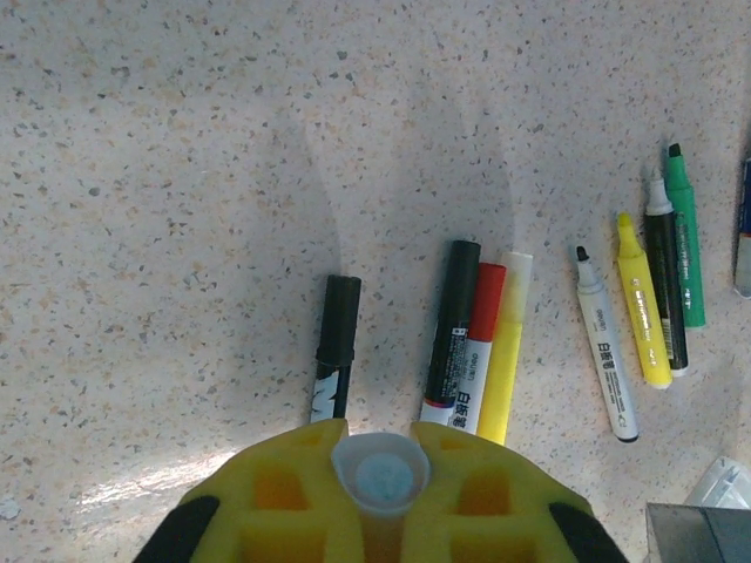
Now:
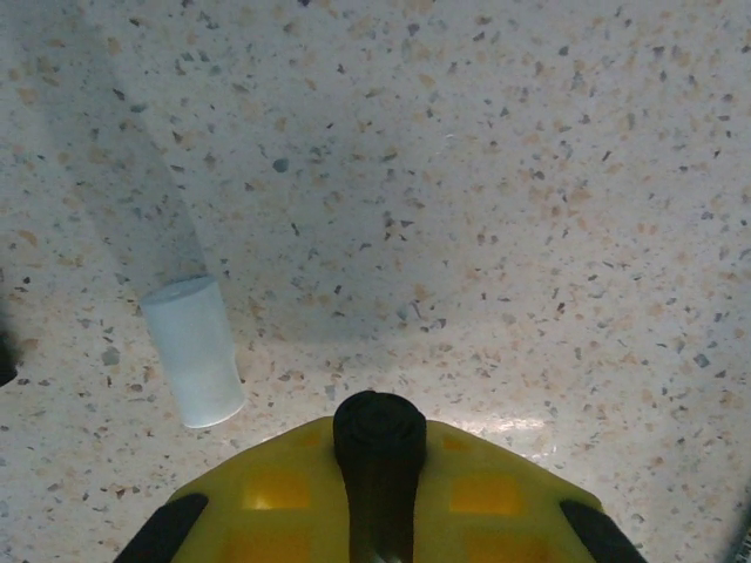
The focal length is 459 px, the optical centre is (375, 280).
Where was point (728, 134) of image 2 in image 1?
[364, 168]
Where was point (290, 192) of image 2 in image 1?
[102, 208]
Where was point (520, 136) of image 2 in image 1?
[247, 171]
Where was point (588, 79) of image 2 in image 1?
[281, 139]
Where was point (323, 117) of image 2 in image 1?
[121, 162]
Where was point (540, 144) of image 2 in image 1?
[259, 175]
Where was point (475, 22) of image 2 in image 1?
[211, 109]
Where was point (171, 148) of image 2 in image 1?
[13, 182]
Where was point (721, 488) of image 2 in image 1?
[406, 374]
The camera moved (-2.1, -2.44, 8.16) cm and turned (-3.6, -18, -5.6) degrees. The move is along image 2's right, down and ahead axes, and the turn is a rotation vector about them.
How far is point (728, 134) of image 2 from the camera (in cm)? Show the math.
In image 1: (364, 168)
Lens distortion: small
Corrected for the turn = (364, 168) rotated by (3.6, 18, 5.6) degrees = (527, 137)
Disparity in x = 527 - 728 = -201 px
Pixels from centre = 527 - 375 = 152 px
Depth = (focal length * move right - pixels from centre * move ahead) / disparity = (459 * (-2.1) - 152 * 8.16) / (-201) = (-963.9 - 1240.32) / (-201) = -2204.22 / (-201) = 11.0 cm
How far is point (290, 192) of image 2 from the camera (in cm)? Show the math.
In image 1: (102, 208)
Lens distortion: small
Corrected for the turn = (102, 208) rotated by (3.6, 18, 5.6) degrees = (277, 171)
Disparity in y = 171 - 192 = -21 px
Pixels from centre = 171 - 280 = -109 px
Depth = (focal length * move down - pixels from centre * move ahead) / disparity = (459 * (-2.44) - (-109) * 8.16) / (-21) = (-1119.96 - (-889.44)) / (-21) = -230.52 / (-21) = 11.0 cm
